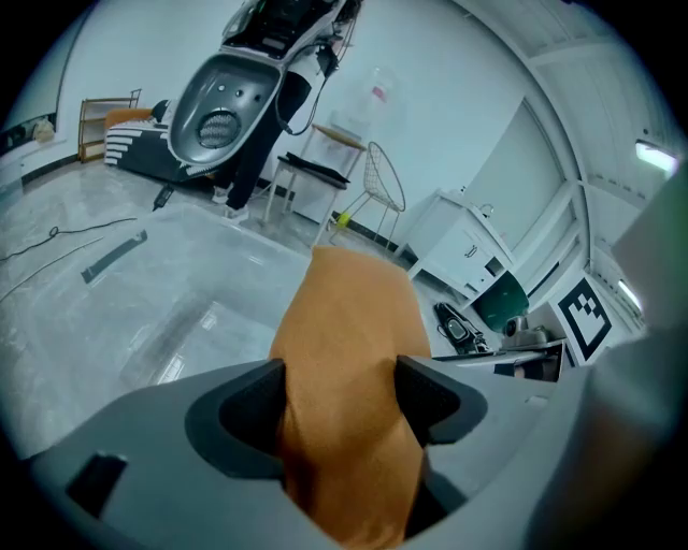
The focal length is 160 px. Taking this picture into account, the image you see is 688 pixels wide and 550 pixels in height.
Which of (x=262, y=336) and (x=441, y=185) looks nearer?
(x=262, y=336)

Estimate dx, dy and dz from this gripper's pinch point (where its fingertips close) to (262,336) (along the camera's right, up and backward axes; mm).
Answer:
(-258, -132, -364)

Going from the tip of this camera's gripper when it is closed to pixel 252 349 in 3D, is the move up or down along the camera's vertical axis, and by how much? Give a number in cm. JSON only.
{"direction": "down", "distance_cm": 15.8}

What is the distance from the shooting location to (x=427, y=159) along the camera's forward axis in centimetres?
121.1

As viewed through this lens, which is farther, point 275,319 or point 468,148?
point 468,148

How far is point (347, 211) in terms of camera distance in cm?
150.5

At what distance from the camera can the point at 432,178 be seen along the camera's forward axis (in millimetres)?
1314

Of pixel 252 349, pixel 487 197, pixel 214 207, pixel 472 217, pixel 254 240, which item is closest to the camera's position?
pixel 254 240

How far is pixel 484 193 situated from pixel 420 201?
0.780 m

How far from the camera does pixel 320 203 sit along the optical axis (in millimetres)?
1247

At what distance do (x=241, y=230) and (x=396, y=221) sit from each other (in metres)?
1.555

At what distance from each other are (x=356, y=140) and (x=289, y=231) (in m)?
0.804

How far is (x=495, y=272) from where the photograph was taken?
1.453 metres

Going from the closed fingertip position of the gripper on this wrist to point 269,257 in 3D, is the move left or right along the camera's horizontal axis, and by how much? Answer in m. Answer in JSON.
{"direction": "left", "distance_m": 0.181}

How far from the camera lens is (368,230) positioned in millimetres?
1658

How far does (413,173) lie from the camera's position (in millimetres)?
1296

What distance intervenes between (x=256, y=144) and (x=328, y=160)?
2.008ft

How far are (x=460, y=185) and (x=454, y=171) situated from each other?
0.165 metres

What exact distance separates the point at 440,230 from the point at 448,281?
53.8 cm

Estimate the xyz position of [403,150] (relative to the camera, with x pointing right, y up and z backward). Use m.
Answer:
(0.542, 1.125, -1.181)

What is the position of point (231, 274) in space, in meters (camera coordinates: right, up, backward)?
(-0.306, 0.011, -0.406)

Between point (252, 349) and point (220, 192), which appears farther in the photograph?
point (220, 192)

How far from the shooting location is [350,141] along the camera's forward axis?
2.954ft

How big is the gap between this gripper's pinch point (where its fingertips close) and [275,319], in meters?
0.445

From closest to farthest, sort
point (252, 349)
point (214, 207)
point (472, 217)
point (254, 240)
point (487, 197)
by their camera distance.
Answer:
point (254, 240), point (252, 349), point (214, 207), point (472, 217), point (487, 197)

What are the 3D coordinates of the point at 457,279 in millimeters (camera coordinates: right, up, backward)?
(1156, -15, -1449)

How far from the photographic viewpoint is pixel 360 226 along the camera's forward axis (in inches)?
64.11
